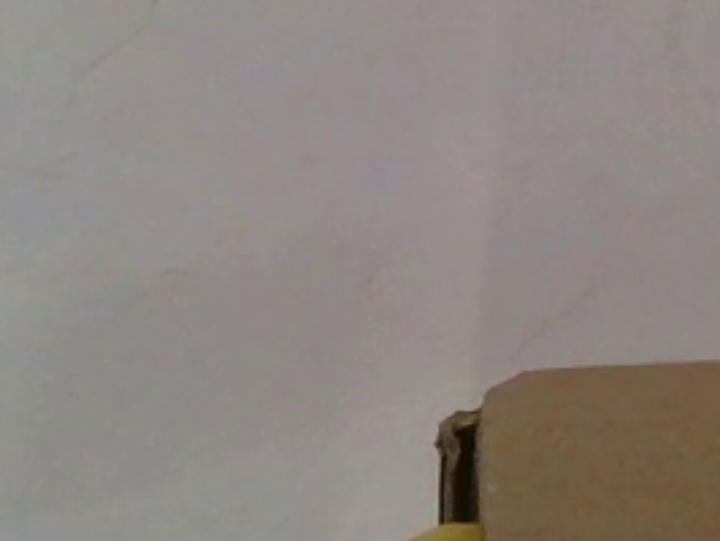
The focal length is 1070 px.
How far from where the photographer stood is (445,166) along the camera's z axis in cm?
29.9

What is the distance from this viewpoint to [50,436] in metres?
0.278

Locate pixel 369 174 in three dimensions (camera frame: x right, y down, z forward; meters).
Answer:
(0.003, -0.027, 0.300)

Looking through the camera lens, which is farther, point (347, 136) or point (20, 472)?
point (347, 136)

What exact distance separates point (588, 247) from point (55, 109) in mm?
158

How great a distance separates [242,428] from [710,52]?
17.3 centimetres

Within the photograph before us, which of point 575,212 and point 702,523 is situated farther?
point 575,212

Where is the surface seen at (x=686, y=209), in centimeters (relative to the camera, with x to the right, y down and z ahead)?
(9.1, -1.7, 28.8)

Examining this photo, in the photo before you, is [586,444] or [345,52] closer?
[586,444]

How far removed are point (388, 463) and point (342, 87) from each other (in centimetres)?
11.1

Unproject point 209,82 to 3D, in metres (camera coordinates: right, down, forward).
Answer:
(-0.043, -0.055, 0.316)

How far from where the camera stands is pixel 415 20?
320mm

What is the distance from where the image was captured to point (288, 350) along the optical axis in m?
0.282

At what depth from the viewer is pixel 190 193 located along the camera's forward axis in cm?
30.2

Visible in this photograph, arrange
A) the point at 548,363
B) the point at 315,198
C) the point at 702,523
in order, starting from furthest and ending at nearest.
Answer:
the point at 315,198
the point at 548,363
the point at 702,523

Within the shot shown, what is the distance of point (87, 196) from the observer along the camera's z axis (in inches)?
11.99

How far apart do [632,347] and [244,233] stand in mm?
108

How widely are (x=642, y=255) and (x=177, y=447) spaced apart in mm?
131

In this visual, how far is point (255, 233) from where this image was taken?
11.64 inches

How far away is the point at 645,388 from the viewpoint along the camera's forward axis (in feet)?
0.335

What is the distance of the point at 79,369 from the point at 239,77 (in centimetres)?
9.5

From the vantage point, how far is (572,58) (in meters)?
0.311

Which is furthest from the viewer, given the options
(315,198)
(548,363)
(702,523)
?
(315,198)
